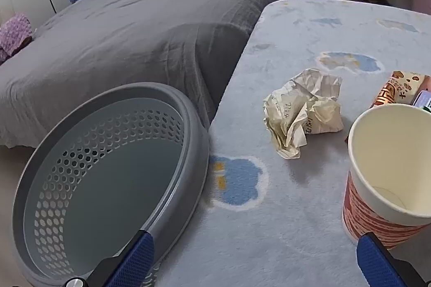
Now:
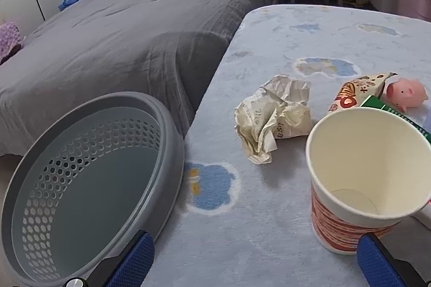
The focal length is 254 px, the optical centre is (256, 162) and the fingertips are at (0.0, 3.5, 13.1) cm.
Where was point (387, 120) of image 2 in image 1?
[424, 119]
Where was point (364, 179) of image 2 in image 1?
[396, 177]
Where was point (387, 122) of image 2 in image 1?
[425, 120]
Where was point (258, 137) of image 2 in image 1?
[287, 131]
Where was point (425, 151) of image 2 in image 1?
out of view
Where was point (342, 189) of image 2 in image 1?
[378, 186]
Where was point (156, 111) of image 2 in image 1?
[178, 102]
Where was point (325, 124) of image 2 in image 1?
[366, 119]
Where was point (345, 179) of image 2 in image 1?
[382, 176]
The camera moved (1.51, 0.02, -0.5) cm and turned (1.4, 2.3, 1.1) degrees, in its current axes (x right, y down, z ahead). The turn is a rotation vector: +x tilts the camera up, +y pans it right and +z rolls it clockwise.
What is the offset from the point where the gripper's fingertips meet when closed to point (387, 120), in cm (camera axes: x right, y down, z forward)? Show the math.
Match in image 1: (424, 119)
Lens distortion: too large to triangulate
Depth by eye ≈ 13.5 cm
Right of the camera ≈ 7.7 cm
Down from the camera ≈ -2.5 cm
Offset = (right, down, depth) - fingertips = (7.7, -2.5, 13.5) - (0.0, 3.5, 13.1) = (7.7, -6.0, 0.4) cm
Between the fingers? no
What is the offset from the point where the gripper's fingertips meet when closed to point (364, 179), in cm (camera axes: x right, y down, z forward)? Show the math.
Match in image 1: (396, 177)
Lens distortion: too large to triangulate
Depth by eye ≈ 16.6 cm
Right of the camera ≈ 7.5 cm
Down from the camera ≈ 1.2 cm
Offset = (right, down, depth) - fingertips = (7.5, 1.2, 16.6) - (0.0, 3.5, 13.1) = (7.5, -2.3, 3.5) cm
Between the fingers? no
